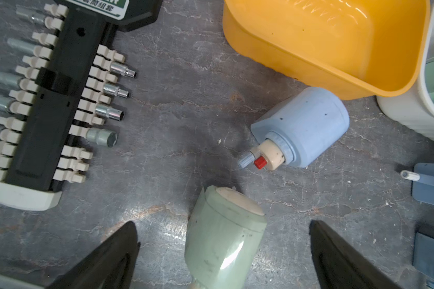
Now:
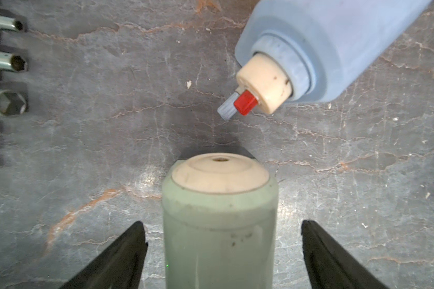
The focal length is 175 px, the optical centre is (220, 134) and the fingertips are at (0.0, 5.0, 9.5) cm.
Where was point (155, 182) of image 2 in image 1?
[186, 204]
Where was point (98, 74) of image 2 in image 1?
[165, 128]
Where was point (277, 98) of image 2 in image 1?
[277, 163]
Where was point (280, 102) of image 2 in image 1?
[278, 164]
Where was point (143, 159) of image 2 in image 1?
[182, 186]
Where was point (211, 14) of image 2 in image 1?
[238, 103]
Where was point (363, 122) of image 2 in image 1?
[328, 181]
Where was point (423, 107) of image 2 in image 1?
[366, 176]
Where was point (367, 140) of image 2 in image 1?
[331, 194]
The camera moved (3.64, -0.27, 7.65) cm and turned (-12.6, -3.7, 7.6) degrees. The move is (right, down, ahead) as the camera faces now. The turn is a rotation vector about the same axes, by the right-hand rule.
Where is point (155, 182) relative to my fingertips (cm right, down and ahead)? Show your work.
In image 1: (186, 204)
Lens distortion: small
With the camera's turn undone = (186, 204) rotated by (12.6, 3.7, -7.6) degrees = (206, 165)
Disparity in x = 206 - 155 = 51 px
Pixels from centre = 206 - 220 = -14 px
Depth = (focal length * move right - pixels from centre * move ahead) / disparity = (175 * 3.64 - (-14) * 7.65) / 51 = (637 - (-107.1)) / 51 = 744.1 / 51 = 14.6 cm
Right of the camera: about -5.5 cm
Down from the camera: about 3.8 cm
Offset = (right, down, depth) - fingertips = (-5.5, 3.8, 14.6) - (0.0, 5.0, 9.5) = (-5.5, -1.2, 5.1) cm
Between the fingers? no
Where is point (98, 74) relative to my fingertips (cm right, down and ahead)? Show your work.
In image 1: (165, 128)
Lens distortion: small
With the camera's turn undone = (165, 128) rotated by (12.6, 3.7, -7.6) degrees = (173, 96)
Disparity in x = 173 - 98 = 75 px
Pixels from centre = 173 - 220 = -47 px
Depth = (focal length * move right - pixels from centre * move ahead) / disparity = (175 * 3.64 - (-47) * 7.65) / 75 = (637 - (-359.55)) / 75 = 996.55 / 75 = 13.3 cm
Right of the camera: about -9.4 cm
Down from the camera: about -4.2 cm
Offset = (right, down, depth) - fingertips = (-9.4, -4.2, 13.3) - (0.0, 5.0, 9.5) = (-9.4, -9.2, 3.8) cm
Between the fingers? no
